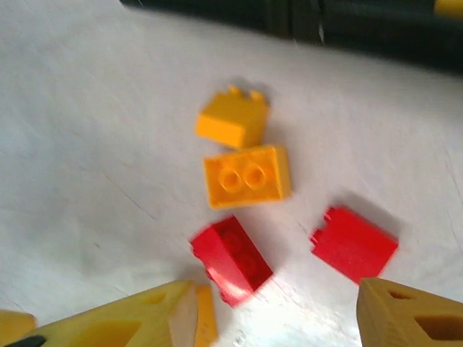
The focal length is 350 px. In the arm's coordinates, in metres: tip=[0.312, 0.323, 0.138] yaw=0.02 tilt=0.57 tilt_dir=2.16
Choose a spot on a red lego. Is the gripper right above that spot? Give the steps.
Red lego: at (234, 263)
Going straight down, the gripper lands at: (338, 232)
Offset right in the picture ~ -0.056 m
Offset up in the picture ~ -0.018 m
Picture right, in the arm's axes = (cos(yaw), sin(yaw)) = (cos(0.02), sin(0.02)) = (1.000, 0.020)
Picture up, in the arm's axes = (-sin(yaw), cos(yaw)) = (-0.020, 1.000)
Move = offset right * picture right + offset up * picture up = -0.056 * (1.000, 0.020) + (-0.018) * (-0.020, 1.000) = (-0.056, -0.019) m
New position = tip + move = (0.312, 0.323) + (-0.056, -0.019) = (0.256, 0.304) m
Distance to move = sqrt((-0.056)**2 + (-0.019)**2) = 0.059 m
Lined up (within 0.02 m)? 0.059 >= 0.02, so no
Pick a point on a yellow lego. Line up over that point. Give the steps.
Yellow lego: at (251, 175)
Going straight down, the gripper lands at: (338, 232)
Offset right in the picture ~ -0.048 m
Offset up in the picture ~ 0.032 m
Picture right, in the arm's axes = (cos(yaw), sin(yaw)) = (cos(0.02), sin(0.02)) = (1.000, 0.020)
Picture up, in the arm's axes = (-sin(yaw), cos(yaw)) = (-0.020, 1.000)
Move = offset right * picture right + offset up * picture up = -0.048 * (1.000, 0.020) + 0.032 * (-0.020, 1.000) = (-0.049, 0.031) m
New position = tip + move = (0.312, 0.323) + (-0.049, 0.031) = (0.263, 0.354) m
Distance to move = sqrt((-0.049)**2 + 0.031**2) = 0.058 m
Lined up before the move (within 0.02 m)? 0.058 >= 0.02, so no
